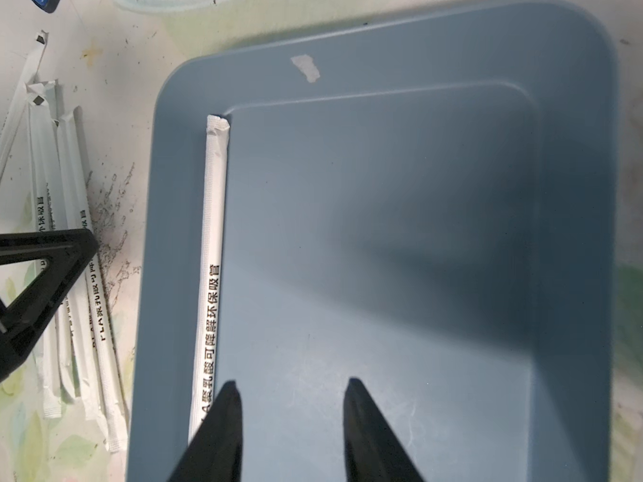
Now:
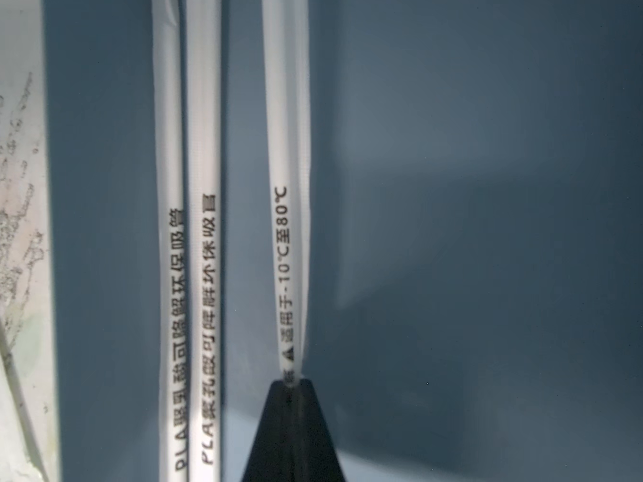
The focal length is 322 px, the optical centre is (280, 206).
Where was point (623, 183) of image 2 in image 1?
[458, 281]
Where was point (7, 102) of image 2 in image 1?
[118, 178]
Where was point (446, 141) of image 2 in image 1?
[362, 242]
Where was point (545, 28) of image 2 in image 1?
[419, 185]
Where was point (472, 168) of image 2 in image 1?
[376, 260]
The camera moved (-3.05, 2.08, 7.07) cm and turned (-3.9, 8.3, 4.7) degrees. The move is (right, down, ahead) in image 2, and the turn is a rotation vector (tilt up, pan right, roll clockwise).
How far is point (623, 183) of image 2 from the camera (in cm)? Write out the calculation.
In image 1: (458, 281)
Lens distortion: small
With the camera's turn undone = (458, 281) rotated by (3.9, -8.3, -4.7) degrees = (404, 242)
Shift in x = 404 - 623 = -219 px
Pixels from centre = 404 - 280 = 124 px
Depth = (focal length · move right - pixels from centre · move ahead) / shift = (322 · (-3.05) - 124 · 7.07) / (-219) = (-982.1 - 876.68) / (-219) = -1858.78 / (-219) = 8.5 cm
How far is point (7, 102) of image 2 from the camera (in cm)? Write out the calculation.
In image 1: (118, 178)
Lens distortion: small
With the camera's turn undone = (118, 178) rotated by (3.9, -8.3, -4.7) degrees = (50, 169)
Shift in y = 169 - 102 = 67 px
Pixels from centre = 169 - 206 = -37 px
Depth = (focal length · move down - pixels from centre · move ahead) / shift = (322 · 2.08 - (-37) · 7.07) / 67 = (669.76 - (-261.59)) / 67 = 931.35 / 67 = 13.9 cm
